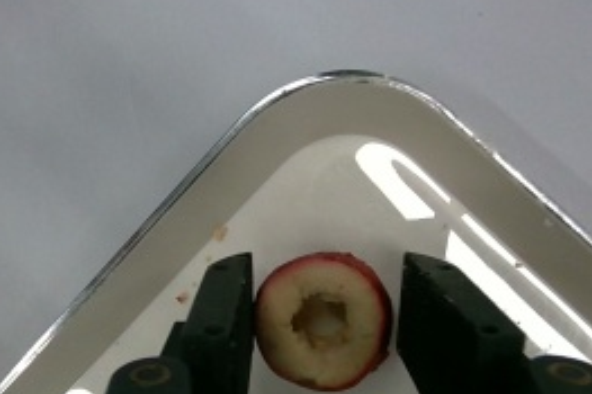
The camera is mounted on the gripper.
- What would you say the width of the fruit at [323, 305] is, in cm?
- 2.3 centimeters.
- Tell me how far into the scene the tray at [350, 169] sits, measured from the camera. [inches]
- 4.6 inches.
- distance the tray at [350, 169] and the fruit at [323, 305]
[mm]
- 38 millimeters.
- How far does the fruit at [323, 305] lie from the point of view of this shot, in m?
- 0.095 meters.
